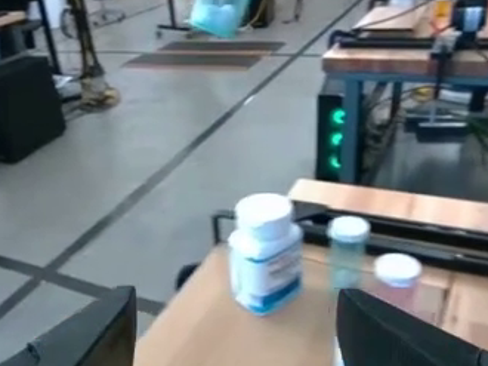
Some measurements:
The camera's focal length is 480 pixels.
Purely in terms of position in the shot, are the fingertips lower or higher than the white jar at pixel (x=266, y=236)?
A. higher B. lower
B. lower
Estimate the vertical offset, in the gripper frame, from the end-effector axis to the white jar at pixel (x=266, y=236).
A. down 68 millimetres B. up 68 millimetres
A. down 68 millimetres
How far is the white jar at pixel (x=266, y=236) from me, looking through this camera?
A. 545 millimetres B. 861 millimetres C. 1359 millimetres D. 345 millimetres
D. 345 millimetres
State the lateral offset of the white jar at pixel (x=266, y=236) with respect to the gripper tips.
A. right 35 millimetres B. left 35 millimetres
A. right 35 millimetres
